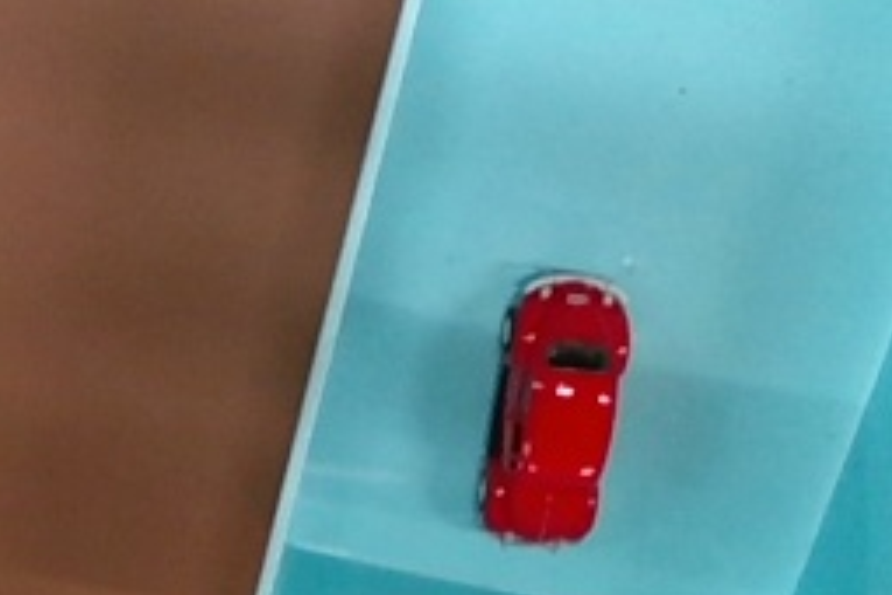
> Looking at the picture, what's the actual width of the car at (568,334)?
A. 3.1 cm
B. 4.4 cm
B
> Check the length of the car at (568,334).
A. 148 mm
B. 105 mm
B
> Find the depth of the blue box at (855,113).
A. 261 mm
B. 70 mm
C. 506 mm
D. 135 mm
C
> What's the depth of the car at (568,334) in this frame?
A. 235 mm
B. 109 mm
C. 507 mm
C
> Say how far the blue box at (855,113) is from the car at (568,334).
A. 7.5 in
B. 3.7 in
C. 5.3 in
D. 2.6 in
C
